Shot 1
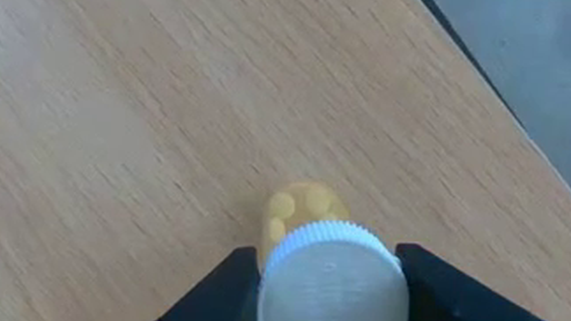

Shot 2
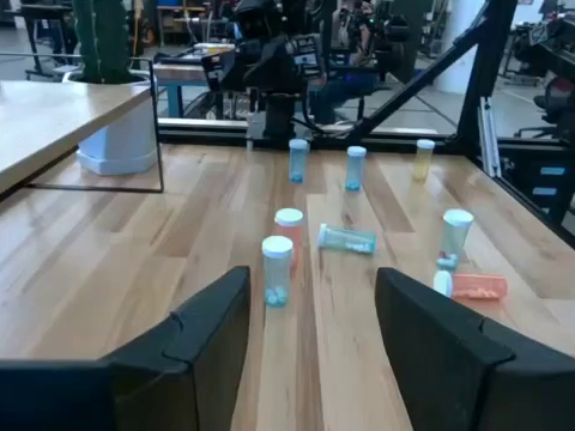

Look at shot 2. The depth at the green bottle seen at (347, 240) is 43.5 centimetres.
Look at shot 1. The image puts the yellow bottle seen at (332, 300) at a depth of 8.8 centimetres.
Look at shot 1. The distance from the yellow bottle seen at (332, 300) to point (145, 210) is 8.1 centimetres.
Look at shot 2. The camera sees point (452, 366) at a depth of 7.0 centimetres.
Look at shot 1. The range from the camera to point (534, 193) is 16.8 centimetres.
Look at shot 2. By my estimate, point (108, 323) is 32.5 centimetres from the camera.
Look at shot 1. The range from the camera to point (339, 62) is 16.2 centimetres.
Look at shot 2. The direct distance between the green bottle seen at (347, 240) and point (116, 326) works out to 24.8 centimetres.
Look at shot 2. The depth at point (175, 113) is 179.8 centimetres.
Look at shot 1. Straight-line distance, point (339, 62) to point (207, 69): 3.7 centimetres.
